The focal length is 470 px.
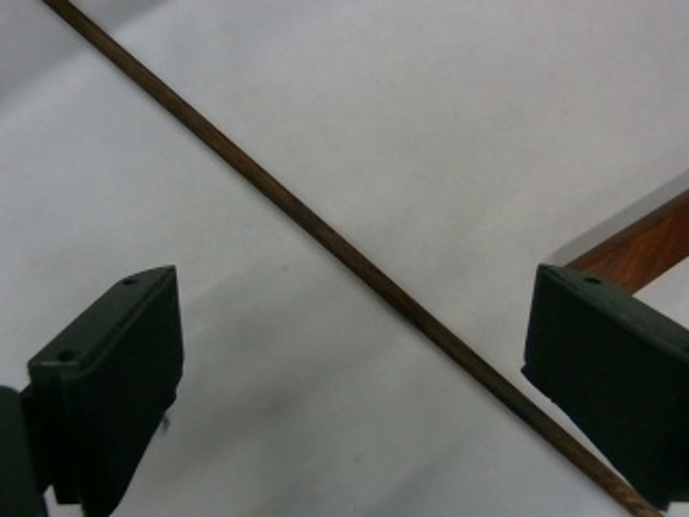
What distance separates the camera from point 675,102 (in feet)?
0.482

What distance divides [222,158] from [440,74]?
0.066m

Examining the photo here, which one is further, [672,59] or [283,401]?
[672,59]

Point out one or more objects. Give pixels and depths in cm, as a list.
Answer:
- thin brown stick (336, 246): 12.8 cm

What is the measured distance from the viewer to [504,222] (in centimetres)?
13.6

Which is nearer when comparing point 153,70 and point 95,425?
point 95,425

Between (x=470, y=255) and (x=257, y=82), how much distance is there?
0.249 ft

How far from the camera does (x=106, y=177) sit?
4.63 inches

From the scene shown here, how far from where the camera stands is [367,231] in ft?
0.424

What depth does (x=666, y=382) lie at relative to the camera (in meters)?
0.068

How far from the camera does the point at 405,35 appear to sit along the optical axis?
0.132 metres

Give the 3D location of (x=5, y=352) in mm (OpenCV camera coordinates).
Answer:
(-86, 24, 113)

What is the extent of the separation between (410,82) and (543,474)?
0.119 metres

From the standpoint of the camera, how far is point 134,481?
4.64 inches

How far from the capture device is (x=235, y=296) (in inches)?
4.84

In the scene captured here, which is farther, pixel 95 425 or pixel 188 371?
pixel 188 371

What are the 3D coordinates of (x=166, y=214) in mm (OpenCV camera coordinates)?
(-47, -12, 120)

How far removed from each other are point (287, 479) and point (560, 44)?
0.147 m
